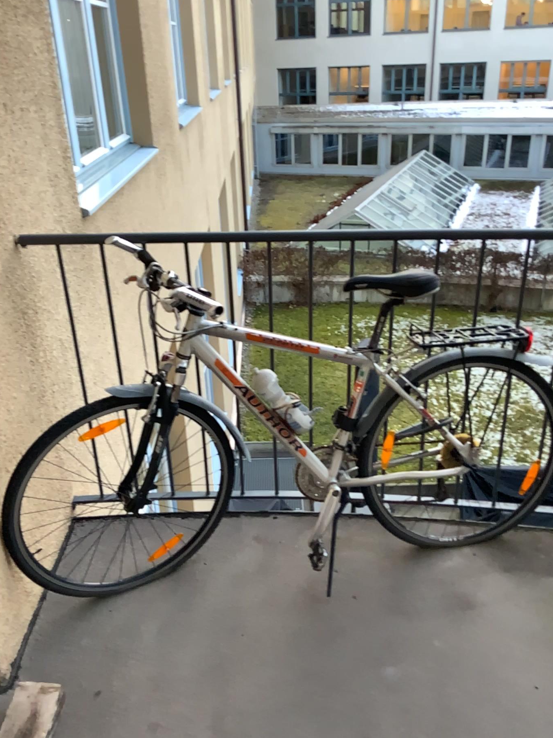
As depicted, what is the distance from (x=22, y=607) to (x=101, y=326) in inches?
50.4

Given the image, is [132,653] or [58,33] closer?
[132,653]

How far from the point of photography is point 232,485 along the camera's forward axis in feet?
7.59

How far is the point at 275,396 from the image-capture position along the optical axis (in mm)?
1926

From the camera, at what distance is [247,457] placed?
2.41 meters

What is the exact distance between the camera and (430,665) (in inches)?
68.7

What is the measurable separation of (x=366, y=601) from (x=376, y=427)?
0.52 m

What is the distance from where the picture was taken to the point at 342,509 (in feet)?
7.42

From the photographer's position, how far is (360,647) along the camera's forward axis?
1.80 m

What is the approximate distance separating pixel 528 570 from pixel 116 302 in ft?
7.31

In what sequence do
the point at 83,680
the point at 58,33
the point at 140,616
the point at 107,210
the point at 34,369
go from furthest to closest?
the point at 107,210 > the point at 58,33 > the point at 34,369 > the point at 140,616 > the point at 83,680

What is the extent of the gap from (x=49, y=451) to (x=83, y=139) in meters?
1.98

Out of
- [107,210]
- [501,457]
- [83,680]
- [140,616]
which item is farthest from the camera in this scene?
[107,210]

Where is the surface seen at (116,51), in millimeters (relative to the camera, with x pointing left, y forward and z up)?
(948, 3771, 1880)

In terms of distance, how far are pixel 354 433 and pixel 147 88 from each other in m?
3.13

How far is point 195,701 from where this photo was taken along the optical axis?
5.47ft

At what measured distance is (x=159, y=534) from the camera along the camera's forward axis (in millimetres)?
2231

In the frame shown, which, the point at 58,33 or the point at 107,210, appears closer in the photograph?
the point at 58,33

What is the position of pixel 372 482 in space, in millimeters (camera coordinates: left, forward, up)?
(-316, 2117, -370)

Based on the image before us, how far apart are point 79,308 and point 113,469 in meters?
0.69

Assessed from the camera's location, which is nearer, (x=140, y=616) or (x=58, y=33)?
(x=140, y=616)

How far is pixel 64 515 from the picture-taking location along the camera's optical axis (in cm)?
216

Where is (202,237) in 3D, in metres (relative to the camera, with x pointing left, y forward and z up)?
(0.22, 1.85, 0.38)
